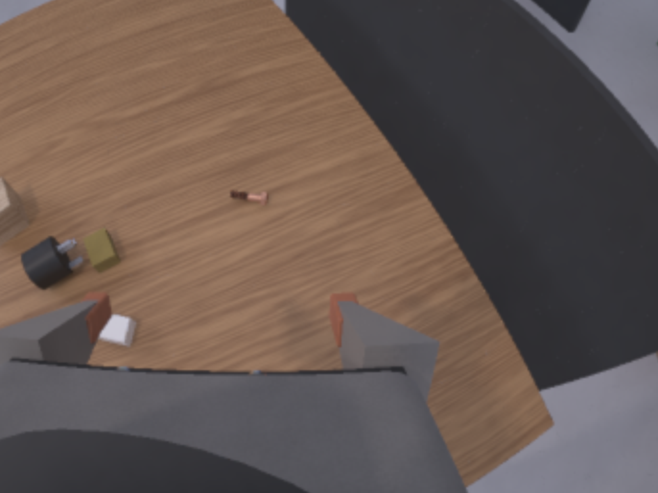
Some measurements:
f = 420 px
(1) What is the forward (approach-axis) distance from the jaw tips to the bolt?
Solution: 25.5 cm.
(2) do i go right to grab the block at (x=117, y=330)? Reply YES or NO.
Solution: NO.
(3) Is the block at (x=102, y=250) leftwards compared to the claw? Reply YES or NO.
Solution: YES.
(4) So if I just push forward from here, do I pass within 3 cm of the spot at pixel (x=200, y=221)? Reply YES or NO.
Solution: NO.
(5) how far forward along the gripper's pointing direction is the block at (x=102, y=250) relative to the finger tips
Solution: 21.1 cm.
